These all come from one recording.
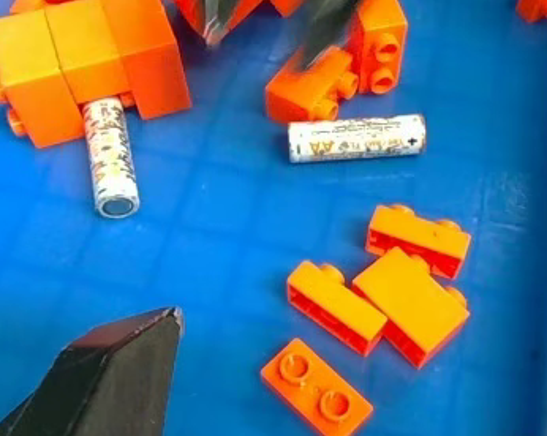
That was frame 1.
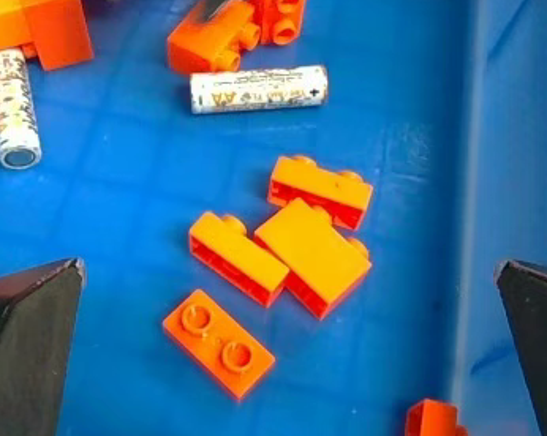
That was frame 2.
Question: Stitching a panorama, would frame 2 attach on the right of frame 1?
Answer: yes

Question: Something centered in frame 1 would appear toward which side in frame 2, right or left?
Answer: left

